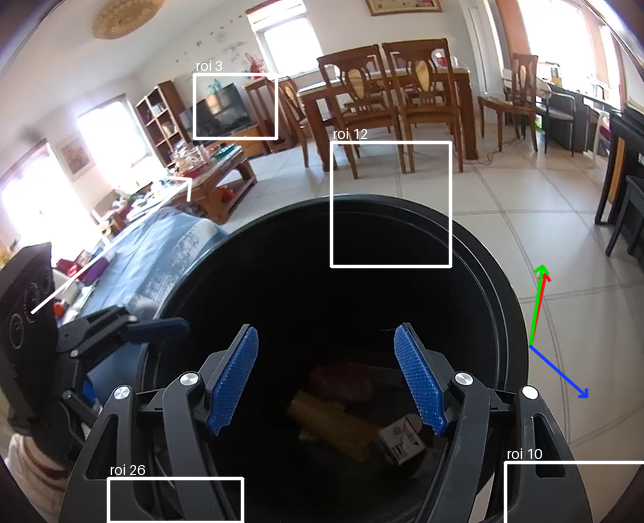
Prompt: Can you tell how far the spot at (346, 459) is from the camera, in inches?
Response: about 11.0 inches

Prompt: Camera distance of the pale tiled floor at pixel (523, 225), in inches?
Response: about 42.9 inches

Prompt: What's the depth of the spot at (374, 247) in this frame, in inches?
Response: about 9.3 inches

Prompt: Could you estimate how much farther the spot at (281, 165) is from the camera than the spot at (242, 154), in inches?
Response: about 15.9 inches

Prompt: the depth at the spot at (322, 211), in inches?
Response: about 9.4 inches

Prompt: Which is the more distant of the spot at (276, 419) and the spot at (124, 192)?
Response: the spot at (124, 192)

